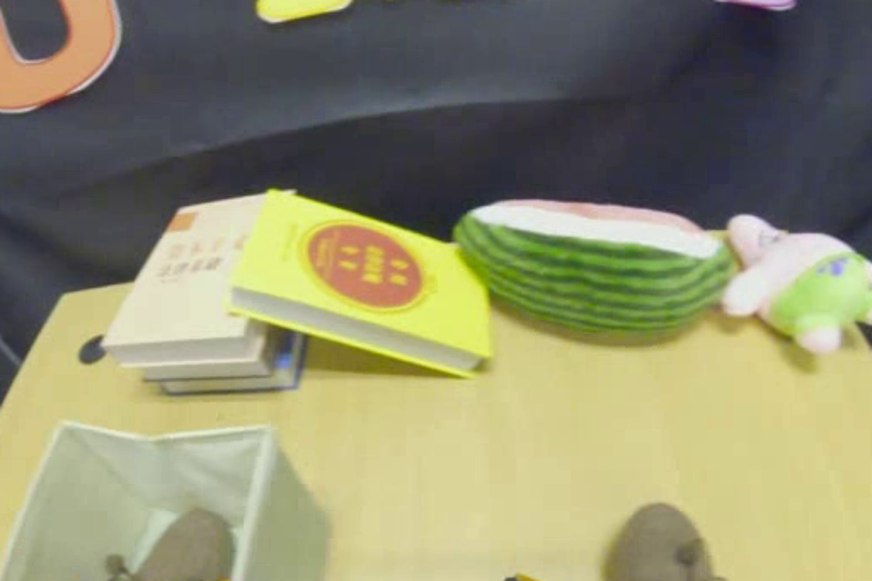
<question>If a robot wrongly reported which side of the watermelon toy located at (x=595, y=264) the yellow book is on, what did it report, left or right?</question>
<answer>Right</answer>
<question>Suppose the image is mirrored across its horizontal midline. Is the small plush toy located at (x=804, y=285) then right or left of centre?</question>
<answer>Right</answer>
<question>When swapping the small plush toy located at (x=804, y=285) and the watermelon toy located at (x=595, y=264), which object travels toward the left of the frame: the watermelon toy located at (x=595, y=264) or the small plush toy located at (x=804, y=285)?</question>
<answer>The small plush toy</answer>
